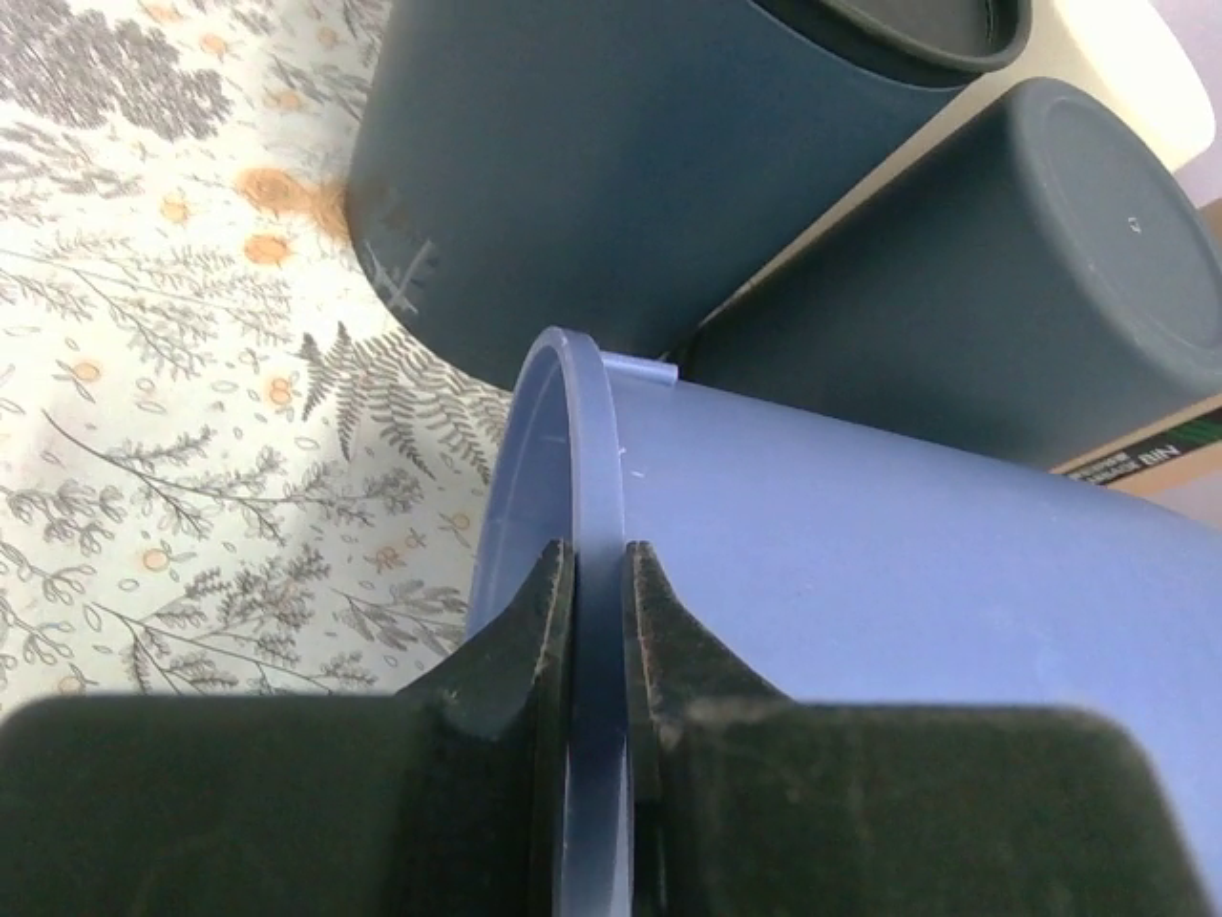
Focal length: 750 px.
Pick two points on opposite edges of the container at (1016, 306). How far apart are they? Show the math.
Physical span ≈ 14.8 cm
Edges: (870, 200), (1069, 460)
Span in pixels = √((1069 − 870)² + (460 − 200)²) = 327 px
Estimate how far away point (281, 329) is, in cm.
37.0
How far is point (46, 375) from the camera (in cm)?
31.2
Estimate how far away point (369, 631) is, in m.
0.338
